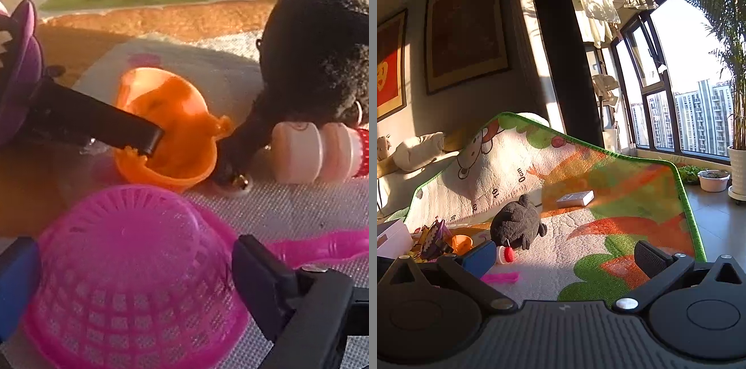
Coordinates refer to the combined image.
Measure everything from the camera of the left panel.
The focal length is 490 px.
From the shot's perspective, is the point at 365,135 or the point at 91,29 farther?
the point at 91,29

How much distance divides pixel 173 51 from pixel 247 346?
7.55 inches

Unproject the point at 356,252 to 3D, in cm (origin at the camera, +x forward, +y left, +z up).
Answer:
(18.4, -6.8, -2.8)

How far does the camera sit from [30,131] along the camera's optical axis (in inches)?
7.97

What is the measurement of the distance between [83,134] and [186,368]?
107 millimetres

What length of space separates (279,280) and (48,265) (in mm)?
63

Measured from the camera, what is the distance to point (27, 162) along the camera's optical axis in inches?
8.11

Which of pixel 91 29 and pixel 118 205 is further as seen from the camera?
pixel 91 29

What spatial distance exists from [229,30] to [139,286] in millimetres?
225

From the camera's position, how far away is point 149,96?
0.202 m

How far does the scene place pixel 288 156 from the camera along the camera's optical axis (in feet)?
0.644

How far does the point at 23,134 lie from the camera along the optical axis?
204 mm

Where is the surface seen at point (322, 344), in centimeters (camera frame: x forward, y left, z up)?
(7.6, -2.3, -2.7)

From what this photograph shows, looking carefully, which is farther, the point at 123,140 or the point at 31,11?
the point at 31,11

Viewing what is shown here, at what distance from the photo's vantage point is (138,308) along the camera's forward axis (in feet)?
0.413

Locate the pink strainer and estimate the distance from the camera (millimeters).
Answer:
(134,287), 127 millimeters

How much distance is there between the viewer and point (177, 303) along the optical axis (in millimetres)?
128

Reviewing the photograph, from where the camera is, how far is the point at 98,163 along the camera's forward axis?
208 millimetres
